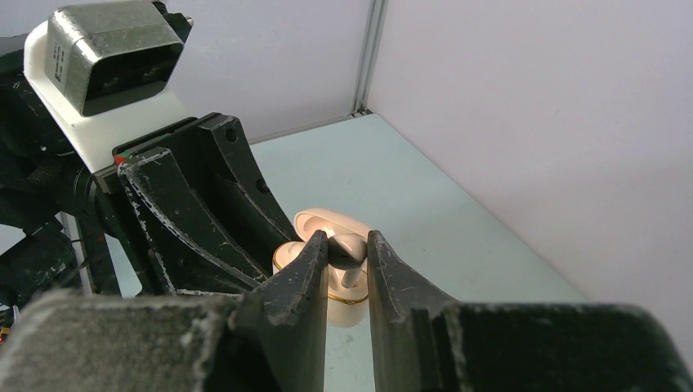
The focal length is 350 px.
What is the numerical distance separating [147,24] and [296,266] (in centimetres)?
12.2

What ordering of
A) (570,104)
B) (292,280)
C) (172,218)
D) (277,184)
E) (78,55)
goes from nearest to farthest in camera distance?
(292,280)
(78,55)
(172,218)
(570,104)
(277,184)

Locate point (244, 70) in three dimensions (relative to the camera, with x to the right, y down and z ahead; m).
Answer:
(-0.234, -0.281, 0.782)

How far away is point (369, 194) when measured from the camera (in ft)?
2.537

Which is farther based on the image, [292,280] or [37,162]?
[37,162]

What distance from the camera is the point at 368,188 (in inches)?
31.00

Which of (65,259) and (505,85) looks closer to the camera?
(65,259)

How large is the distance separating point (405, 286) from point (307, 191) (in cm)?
67.2

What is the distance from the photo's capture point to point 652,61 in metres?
0.485

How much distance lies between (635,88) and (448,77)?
0.346 metres

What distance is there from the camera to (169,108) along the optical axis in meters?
0.184

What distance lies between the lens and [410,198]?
785mm

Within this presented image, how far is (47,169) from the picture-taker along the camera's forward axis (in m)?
0.214

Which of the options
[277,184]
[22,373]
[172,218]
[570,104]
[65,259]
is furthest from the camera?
[277,184]

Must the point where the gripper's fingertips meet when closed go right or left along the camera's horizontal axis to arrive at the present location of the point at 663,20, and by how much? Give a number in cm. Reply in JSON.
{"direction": "right", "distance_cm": 41.9}

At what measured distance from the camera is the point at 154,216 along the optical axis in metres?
0.164

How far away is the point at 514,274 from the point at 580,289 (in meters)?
0.131

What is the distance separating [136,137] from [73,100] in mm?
30

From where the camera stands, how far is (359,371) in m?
0.508

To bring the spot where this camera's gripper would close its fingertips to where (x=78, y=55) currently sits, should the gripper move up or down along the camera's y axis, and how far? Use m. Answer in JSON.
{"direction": "up", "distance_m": 0.069}

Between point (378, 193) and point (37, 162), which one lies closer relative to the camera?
point (37, 162)

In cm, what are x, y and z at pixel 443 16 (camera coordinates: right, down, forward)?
(19.7, -37.7, 73.3)

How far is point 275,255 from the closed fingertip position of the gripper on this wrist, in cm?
5.8

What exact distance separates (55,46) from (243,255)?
0.373 feet

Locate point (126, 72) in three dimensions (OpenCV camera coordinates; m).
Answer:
(-0.093, -0.052, 0.145)

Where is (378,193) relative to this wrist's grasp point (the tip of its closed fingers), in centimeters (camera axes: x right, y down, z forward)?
(6.5, -2.5, 63.2)

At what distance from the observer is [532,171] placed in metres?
0.682
